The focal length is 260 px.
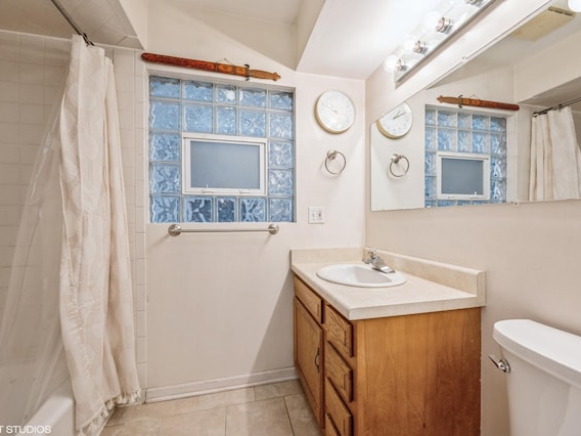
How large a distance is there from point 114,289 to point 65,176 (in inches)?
24.2

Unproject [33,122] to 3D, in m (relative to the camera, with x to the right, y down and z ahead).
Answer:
(-1.31, -0.49, 1.36)

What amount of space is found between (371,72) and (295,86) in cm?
53

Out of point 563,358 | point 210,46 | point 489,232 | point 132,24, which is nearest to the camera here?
point 563,358

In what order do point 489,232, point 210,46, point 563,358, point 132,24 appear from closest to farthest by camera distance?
1. point 563,358
2. point 489,232
3. point 132,24
4. point 210,46

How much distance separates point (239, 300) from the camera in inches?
67.7

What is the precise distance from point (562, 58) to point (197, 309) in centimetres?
197

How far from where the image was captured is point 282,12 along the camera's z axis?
1.68m

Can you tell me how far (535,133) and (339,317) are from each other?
91 centimetres

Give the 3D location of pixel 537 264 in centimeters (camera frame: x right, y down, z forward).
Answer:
(81, 15, 83)

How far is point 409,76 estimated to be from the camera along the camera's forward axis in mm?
1395

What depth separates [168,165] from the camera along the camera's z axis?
170 centimetres

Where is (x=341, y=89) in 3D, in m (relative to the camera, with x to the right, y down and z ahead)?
(0.36, -0.91, 1.84)

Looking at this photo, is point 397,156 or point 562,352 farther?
point 397,156

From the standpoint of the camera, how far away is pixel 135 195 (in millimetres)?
1557

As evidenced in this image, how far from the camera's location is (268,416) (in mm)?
1459

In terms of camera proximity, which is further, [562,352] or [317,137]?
[317,137]

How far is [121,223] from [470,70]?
1.82 meters

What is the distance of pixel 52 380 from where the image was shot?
1142mm

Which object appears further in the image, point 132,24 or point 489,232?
point 132,24

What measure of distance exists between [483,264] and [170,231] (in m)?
1.60

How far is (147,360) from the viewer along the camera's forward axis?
5.28 ft

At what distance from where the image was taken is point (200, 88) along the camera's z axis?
175 cm
